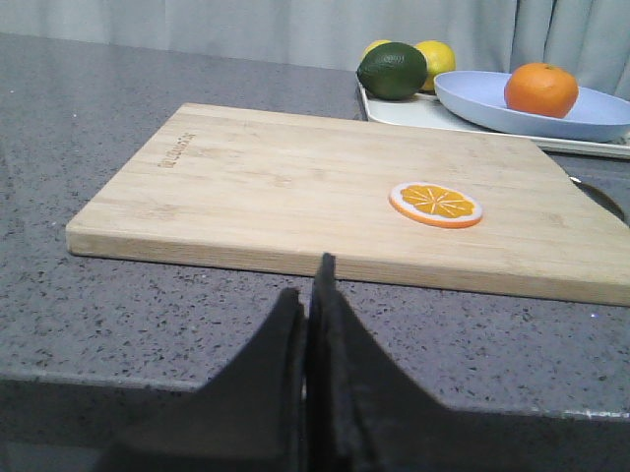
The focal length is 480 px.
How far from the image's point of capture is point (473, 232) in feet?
0.935

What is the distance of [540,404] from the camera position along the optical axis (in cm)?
19.5

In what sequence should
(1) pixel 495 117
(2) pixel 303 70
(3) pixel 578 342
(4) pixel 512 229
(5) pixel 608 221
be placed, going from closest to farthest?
(3) pixel 578 342 → (4) pixel 512 229 → (5) pixel 608 221 → (1) pixel 495 117 → (2) pixel 303 70

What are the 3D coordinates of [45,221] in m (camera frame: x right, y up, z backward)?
(-0.155, -0.004, -0.280)

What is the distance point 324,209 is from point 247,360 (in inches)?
8.27

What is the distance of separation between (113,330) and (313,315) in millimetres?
124

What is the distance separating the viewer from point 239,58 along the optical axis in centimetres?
75.6

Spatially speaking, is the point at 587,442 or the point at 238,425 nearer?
the point at 238,425

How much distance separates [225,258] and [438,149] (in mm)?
232

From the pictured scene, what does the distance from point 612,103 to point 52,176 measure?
597mm

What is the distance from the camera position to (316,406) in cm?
9.4

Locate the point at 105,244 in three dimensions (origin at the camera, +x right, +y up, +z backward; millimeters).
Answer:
(-107, -15, -248)

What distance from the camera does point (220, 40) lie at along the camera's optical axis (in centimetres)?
74.4

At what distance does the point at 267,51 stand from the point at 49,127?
411 millimetres

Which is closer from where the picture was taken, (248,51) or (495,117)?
(495,117)

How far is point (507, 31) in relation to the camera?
723mm

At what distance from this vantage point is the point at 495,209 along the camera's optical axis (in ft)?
1.034

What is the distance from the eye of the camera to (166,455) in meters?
0.054

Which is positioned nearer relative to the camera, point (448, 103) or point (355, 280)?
point (355, 280)

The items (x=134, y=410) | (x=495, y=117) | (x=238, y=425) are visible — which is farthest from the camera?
(x=495, y=117)

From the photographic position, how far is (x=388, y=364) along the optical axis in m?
0.083

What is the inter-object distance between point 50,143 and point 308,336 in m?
0.346

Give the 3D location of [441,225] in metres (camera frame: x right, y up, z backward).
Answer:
(0.074, -0.007, -0.285)
